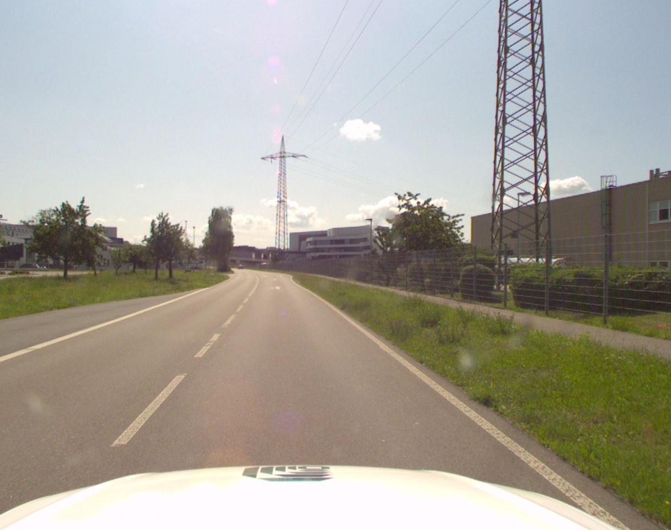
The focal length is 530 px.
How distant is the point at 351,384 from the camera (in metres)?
6.87

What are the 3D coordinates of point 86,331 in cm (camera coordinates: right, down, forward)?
(-605, 159, 1231)

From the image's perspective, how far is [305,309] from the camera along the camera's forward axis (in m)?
18.1

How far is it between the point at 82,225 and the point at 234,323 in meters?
33.0

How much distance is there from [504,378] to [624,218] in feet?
186

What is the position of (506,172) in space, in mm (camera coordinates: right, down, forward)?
(10275, -5634, 34222)

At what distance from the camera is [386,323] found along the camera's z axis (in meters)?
13.1

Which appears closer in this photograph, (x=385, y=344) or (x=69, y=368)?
(x=69, y=368)

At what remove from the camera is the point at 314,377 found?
23.8 feet

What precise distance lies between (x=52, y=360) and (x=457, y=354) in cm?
660

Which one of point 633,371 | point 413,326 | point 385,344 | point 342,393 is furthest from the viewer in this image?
point 413,326

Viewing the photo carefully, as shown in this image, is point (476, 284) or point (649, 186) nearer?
point (476, 284)

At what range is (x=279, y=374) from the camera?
7396mm

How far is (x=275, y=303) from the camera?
21.0 meters

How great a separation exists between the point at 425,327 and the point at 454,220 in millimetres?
21212

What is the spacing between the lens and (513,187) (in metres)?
37.6

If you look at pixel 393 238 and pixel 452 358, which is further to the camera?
pixel 393 238

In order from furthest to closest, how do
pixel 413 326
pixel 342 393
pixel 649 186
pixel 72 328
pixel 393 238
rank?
pixel 649 186
pixel 393 238
pixel 72 328
pixel 413 326
pixel 342 393

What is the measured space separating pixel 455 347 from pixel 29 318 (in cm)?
1320

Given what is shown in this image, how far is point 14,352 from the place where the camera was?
9178mm

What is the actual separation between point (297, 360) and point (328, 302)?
500 inches

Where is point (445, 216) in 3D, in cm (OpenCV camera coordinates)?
(735, -332, 3835)

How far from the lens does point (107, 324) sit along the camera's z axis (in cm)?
1395
